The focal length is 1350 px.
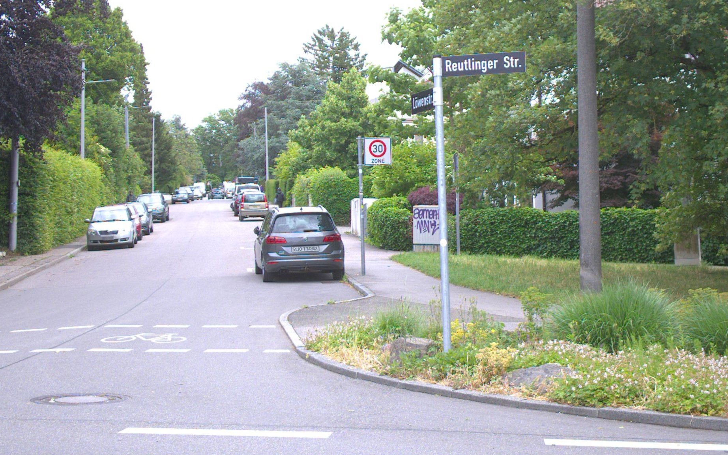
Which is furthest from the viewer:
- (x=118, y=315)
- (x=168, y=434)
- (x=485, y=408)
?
(x=118, y=315)

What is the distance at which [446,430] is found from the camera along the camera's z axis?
33.0 ft

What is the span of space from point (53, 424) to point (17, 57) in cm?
2828

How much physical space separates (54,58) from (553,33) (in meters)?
17.5

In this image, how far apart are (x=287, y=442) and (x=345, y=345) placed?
533 cm

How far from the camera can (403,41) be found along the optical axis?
50.1 meters

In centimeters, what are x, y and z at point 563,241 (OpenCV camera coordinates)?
(556, 38, 3764)

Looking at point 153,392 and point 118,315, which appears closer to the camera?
point 153,392

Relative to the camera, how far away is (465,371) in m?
12.3

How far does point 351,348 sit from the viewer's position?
48.3 ft

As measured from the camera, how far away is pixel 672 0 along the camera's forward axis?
21.5 m

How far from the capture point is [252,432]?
998cm

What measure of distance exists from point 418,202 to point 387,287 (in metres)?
17.7

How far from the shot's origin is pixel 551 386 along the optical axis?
11.6m

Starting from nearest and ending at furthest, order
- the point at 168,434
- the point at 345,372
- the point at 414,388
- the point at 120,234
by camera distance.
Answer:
the point at 168,434 → the point at 414,388 → the point at 345,372 → the point at 120,234

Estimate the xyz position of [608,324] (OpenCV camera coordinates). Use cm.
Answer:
(245, 96, 1353)

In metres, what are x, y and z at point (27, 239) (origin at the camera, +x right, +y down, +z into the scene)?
(-10.85, 0.39, 43.53)

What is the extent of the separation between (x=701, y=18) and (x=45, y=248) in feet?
90.8

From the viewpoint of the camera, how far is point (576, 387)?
36.4 feet

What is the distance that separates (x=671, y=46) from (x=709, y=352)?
38.7ft

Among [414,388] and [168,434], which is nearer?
[168,434]

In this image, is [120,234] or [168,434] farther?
[120,234]

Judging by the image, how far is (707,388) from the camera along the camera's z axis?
1041 cm
